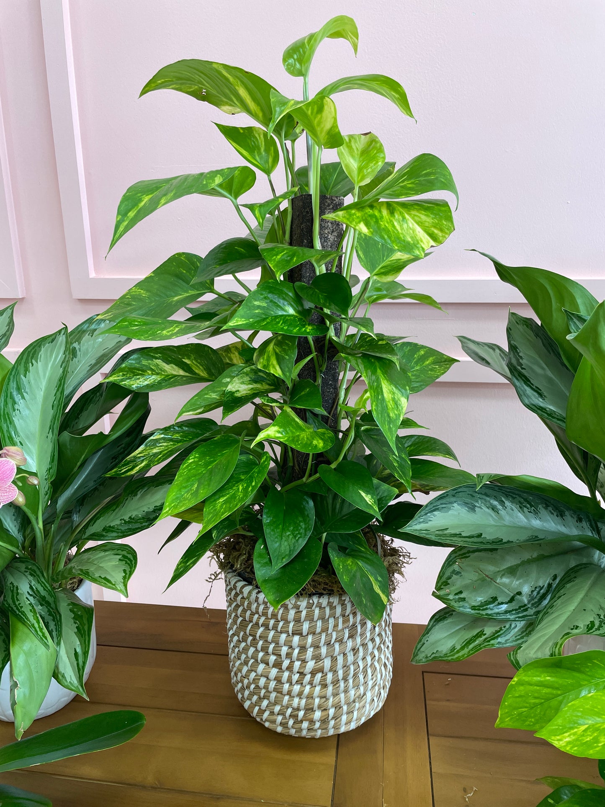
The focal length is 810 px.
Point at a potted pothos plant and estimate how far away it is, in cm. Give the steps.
Pixel: (295, 384)
Edges: (286, 50), (305, 733)
Apparent size = sqrt((305 - 286)**2 + (733 - 50)**2) = 683 px
True size ~ 78.4 cm
Depth = focal length * true size / apparent size = 810 * 78.4 / 683 = 93.0 cm
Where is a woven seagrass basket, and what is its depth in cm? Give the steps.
Pixel: (306, 660)
Edges: (227, 621), (384, 697)
Apparent size = sqrt((384 - 227)**2 + (697 - 621)**2) = 174 px
True size ~ 20.8 cm
Depth = focal length * true size / apparent size = 810 * 20.8 / 174 = 96.8 cm
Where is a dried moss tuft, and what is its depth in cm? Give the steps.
Pixel: (324, 574)
Edges: (214, 559), (407, 564)
Apparent size = sqrt((407 - 214)**2 + (564 - 559)**2) = 193 px
True size ~ 24.5 cm
Depth = focal length * true size / apparent size = 810 * 24.5 / 193 = 102.8 cm
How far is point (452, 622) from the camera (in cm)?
92.2
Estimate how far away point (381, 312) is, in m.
1.379
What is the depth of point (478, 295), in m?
1.325
